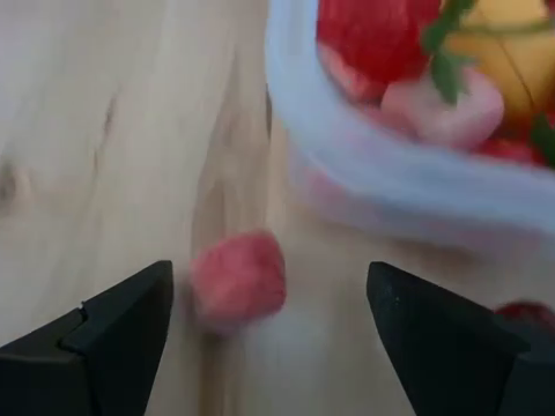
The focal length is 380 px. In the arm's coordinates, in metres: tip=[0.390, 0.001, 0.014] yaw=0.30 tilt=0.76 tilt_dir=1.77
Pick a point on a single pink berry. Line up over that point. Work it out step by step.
Single pink berry: at (237, 281)
Spot straight below the gripper: (272, 277)
Offset right in the image ~ -0.012 m
Offset up in the image ~ -0.004 m
Image right, in the arm's axes = (cos(yaw), sin(yaw)) = (cos(0.30), sin(0.30)) = (0.955, 0.296)
Image up, in the arm's axes = (-sin(yaw), cos(yaw)) = (-0.296, 0.955)
Move = offset right * image right + offset up * image up = -0.012 * (0.955, 0.296) + (-0.004) * (-0.296, 0.955) = (-0.010, -0.007) m
Goal = tip + move = (0.390, 0.001) + (-0.010, -0.007) = (0.380, -0.006) m
Length of the move = sqrt((-0.010)**2 + (-0.007)**2) = 0.012 m
Lined up before moving (within 0.02 m)? 0.012 < 0.02, so yes
